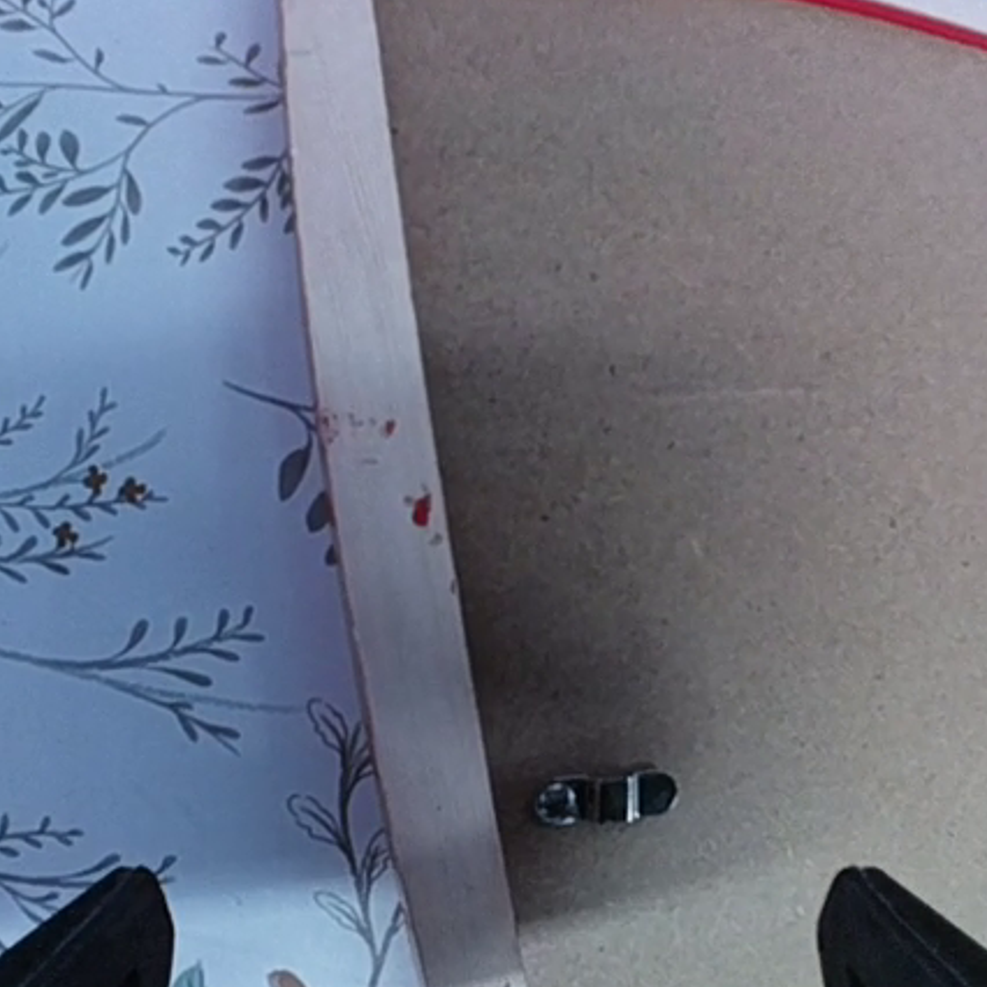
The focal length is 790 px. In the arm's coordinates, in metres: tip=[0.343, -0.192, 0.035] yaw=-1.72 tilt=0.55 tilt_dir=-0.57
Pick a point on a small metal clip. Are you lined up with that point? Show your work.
Small metal clip: pixel (608, 798)
Spot straight below the gripper: (472, 883)
Gap right in the image ≈ 0.024 m
Gap up in the image ≈ 0.009 m
Image right, in the arm's axes = (cos(yaw), sin(yaw)) = (cos(-1.72), sin(-1.72)) = (-0.149, -0.989)
Image up, in the arm's axes = (-sin(yaw), cos(yaw)) = (0.989, -0.149)
Move = gap right * image right + gap up * image up = 0.024 * (-0.149, -0.989) + 0.009 * (0.989, -0.149) = (0.005, -0.025) m
Goal = tip + move = (0.343, -0.192) + (0.005, -0.025) = (0.348, -0.217) m
Length of the move = sqrt(0.005^2 + (-0.025)^2) = 0.025 m
Lined up (within 0.02 m)? 0.025 >= 0.02, so no
